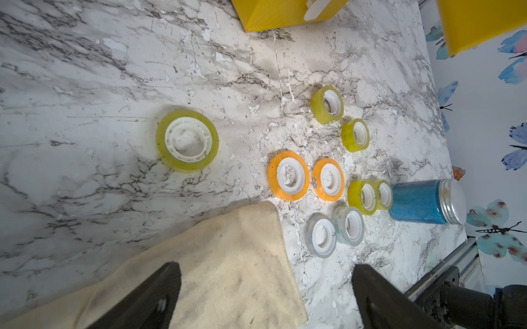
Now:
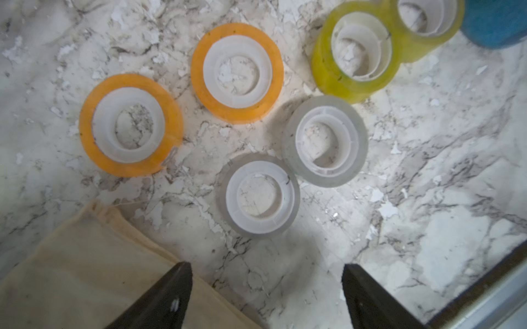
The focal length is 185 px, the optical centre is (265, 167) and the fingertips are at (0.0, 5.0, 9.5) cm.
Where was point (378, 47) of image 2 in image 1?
[371, 199]
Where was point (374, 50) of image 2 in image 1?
[368, 199]
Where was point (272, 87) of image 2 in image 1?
[339, 192]
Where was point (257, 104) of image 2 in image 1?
[332, 196]
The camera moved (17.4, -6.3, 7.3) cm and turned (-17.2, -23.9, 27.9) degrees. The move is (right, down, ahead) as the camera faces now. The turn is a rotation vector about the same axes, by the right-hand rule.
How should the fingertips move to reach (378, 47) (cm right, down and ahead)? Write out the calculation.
Same point in image 1: (371, 199)
Lens distortion: small
With the camera's turn undone = (371, 199) rotated by (17.2, 23.9, -27.9) degrees = (512, 38)
Shift in x = 512 − 378 = 134 px
Pixels from centre = 512 − 265 = 247 px
Depth = (focal length × move right − pixels from centre × move ahead) / shift = (185 × 17.4 − 247 × 7.3) / 134 = (3219 − 1803.1) / 134 = 1415.9 / 134 = 10.6 cm
Right of the camera ≈ 6.5 cm
Down from the camera ≈ -6.5 cm
From the fingertips = (right, down, depth) − fingertips = (6.5, -6.5, 10.6) − (0.0, 5.0, 9.5) = (6.5, -11.5, 1.1) cm
Between the fingers? no
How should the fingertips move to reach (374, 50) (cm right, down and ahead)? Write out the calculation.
Same point in image 1: (368, 199)
Lens distortion: small
With the camera's turn undone = (368, 199) rotated by (17.2, 23.9, -27.9) degrees = (506, 41)
Shift in x = 506 − 374 = 132 px
Pixels from centre = 506 − 265 = 241 px
Depth = (focal length × move right − pixels from centre × move ahead) / shift = (185 × 17.4 − 241 × 7.3) / 132 = (3219 − 1759.3) / 132 = 1459.7 / 132 = 11.1 cm
Right of the camera ≈ 6.5 cm
Down from the camera ≈ -6.7 cm
From the fingertips = (right, down, depth) − fingertips = (6.5, -6.7, 11.1) − (0.0, 5.0, 9.5) = (6.5, -11.7, 1.6) cm
Between the fingers? no
